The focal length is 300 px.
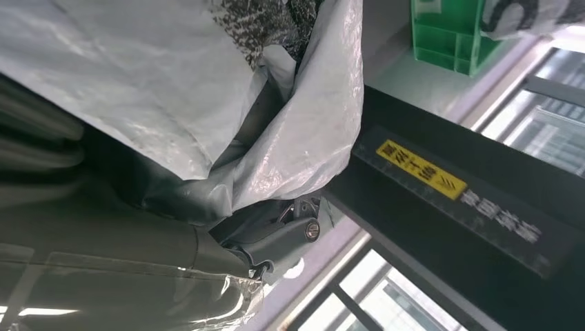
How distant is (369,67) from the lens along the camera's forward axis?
0.45m
